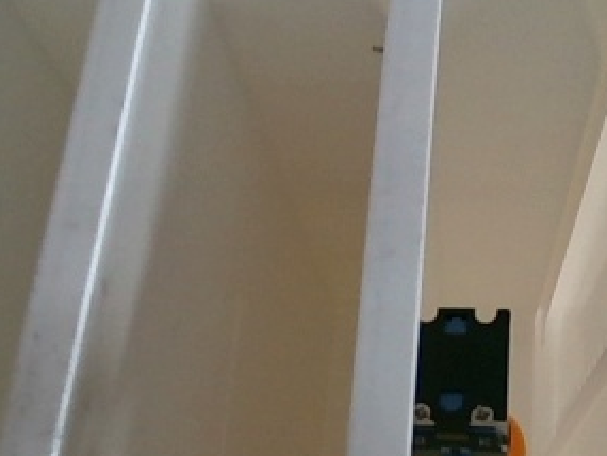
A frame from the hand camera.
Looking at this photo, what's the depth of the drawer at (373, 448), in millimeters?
147mm or so.
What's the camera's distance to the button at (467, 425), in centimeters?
Estimated at 20.7cm.
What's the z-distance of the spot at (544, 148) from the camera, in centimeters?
Estimated at 29.7cm.
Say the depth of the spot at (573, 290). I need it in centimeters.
Roughly 34.6cm from the viewpoint.
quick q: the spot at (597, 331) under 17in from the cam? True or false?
True.
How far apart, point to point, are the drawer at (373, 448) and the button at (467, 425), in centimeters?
approx 6.8cm
